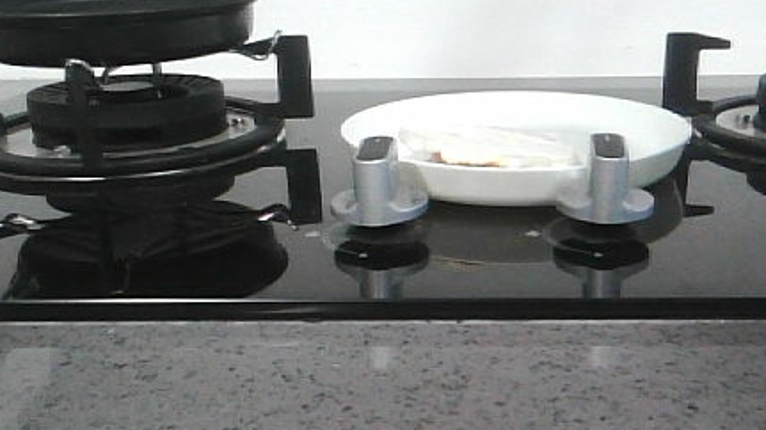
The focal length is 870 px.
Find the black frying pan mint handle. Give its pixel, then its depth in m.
(134, 22), 0.434 m
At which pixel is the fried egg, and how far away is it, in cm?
(443, 144), 39.1 cm
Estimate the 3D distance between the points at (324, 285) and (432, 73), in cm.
23.2
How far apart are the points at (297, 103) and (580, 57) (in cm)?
33.0
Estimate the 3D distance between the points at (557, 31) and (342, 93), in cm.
20.1
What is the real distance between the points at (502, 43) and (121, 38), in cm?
40.6
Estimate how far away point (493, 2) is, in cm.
76.2
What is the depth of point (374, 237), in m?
0.36
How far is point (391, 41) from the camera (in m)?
0.78
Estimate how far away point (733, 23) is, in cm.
76.7
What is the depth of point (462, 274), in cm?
86.4
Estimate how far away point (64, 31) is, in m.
0.43
